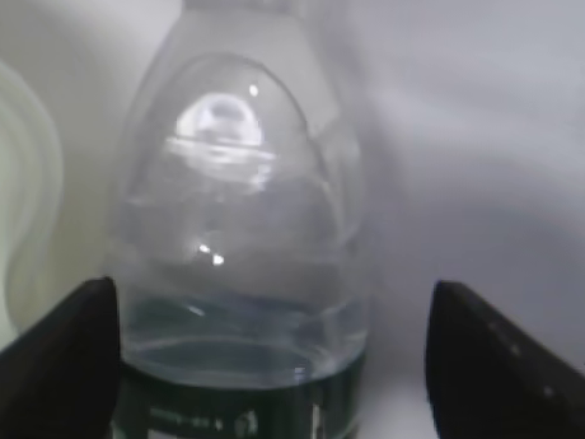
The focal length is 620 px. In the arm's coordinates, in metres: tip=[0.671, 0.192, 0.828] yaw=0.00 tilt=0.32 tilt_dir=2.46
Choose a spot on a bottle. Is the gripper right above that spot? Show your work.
Bottle: pixel (237, 214)
Spot straight below the gripper: (307, 278)
Error right in the image ≈ -0.017 m
Error up in the image ≈ 0.016 m
Image right, in the arm's axes = (cos(yaw), sin(yaw)) = (cos(0.00), sin(0.00)) = (1.000, 0.000)
Image up, in the arm's axes = (-sin(yaw), cos(yaw)) = (0.000, 1.000)
Move = error right × image right + error up × image up = -0.017 × (1.000, 0.000) + 0.016 × (0.000, 1.000) = (-0.017, 0.016) m
Target = tip + move = (0.671, 0.192) + (-0.017, 0.016) = (0.654, 0.208) m
Length of the move = √((-0.017)² + 0.016²) = 0.023 m
Lined up (within 0.02 m)? 0.023 ≥ 0.02, so no
